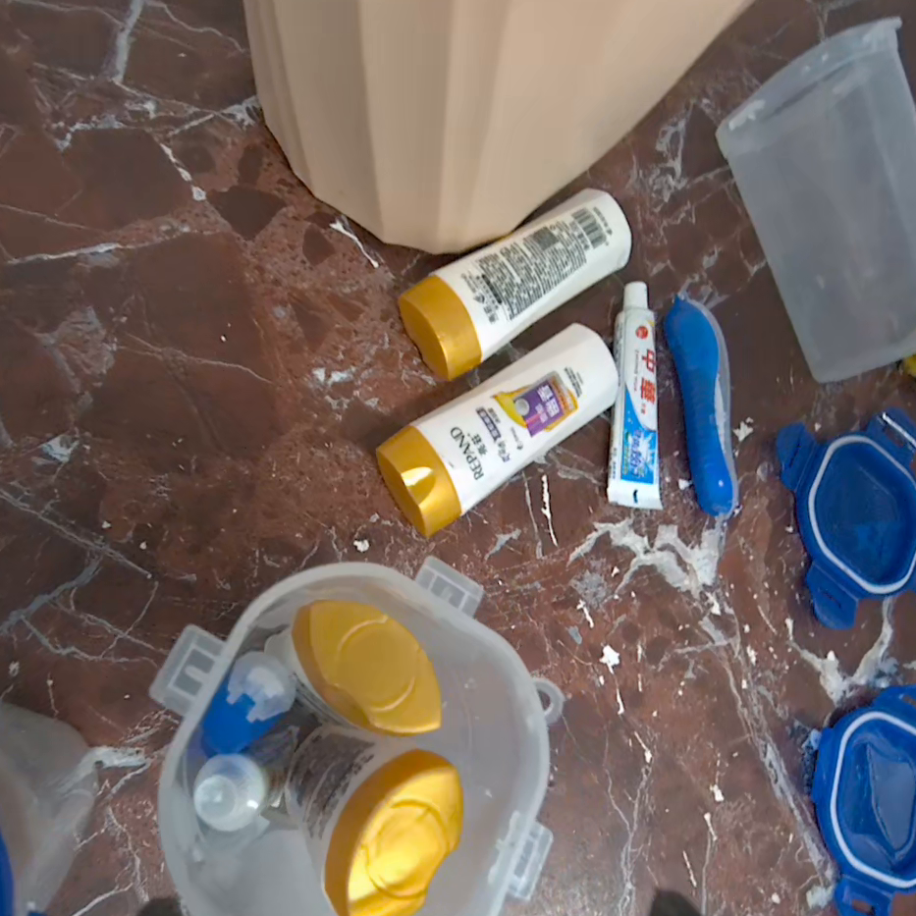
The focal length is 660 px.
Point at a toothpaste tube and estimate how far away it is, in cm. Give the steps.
Position in the image: (636, 408)
Opposite edges: (627, 285), (634, 507)
Size in pixels = √((634 - 627)² + (507 - 285)²) = 222 px
Physical size ≈ 10.5 cm
Depth = focal length × physical size / size in pixels = 660 × 10.5 / 222 = 31.2 cm
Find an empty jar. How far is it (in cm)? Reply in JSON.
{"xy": [841, 194], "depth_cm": 32.2}
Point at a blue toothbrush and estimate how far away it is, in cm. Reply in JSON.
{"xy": [702, 408], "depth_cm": 33.2}
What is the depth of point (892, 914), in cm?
33.7
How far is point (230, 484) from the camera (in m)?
0.27
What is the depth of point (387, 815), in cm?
15.3
